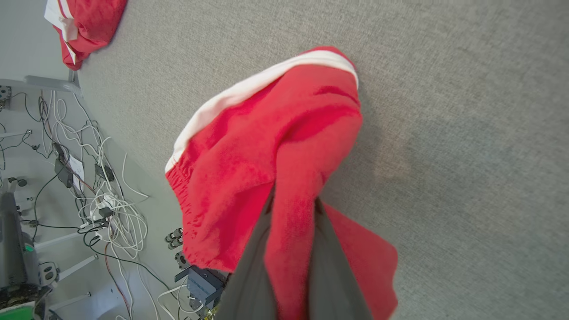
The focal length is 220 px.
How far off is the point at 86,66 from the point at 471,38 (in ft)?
1.185

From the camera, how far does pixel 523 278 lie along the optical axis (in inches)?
4.43

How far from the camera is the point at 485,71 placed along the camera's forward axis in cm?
10.4

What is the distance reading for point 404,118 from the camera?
12.2 centimetres

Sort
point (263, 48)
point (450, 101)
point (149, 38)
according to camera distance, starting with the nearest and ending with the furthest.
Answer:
point (450, 101) → point (263, 48) → point (149, 38)

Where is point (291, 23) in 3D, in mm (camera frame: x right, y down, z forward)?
(5, -86, 137)

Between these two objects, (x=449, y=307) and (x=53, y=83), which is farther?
(x=53, y=83)

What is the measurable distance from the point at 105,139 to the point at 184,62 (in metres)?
0.194

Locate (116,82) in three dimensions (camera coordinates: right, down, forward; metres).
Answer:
(-0.177, -0.081, 0.225)

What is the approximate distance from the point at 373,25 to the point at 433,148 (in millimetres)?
76

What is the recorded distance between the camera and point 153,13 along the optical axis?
182 millimetres

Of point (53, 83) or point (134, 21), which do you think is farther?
point (53, 83)

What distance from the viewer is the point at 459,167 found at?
115mm

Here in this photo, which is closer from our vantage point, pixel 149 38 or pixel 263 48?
pixel 263 48

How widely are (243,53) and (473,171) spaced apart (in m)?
0.157

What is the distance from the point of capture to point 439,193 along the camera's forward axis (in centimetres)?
12.2

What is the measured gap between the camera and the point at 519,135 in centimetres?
10.3

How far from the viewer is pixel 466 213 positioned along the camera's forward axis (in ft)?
0.388

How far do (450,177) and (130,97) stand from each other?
0.278 metres

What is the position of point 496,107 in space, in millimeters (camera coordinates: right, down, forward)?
(106, -26, 105)

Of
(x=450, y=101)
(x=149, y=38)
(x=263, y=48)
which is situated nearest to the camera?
(x=450, y=101)

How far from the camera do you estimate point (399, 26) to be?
11.5 cm

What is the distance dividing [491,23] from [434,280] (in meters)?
0.145
